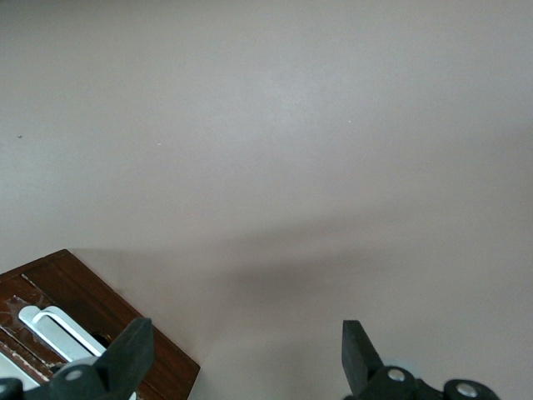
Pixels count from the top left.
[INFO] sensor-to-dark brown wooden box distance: 54.7 cm
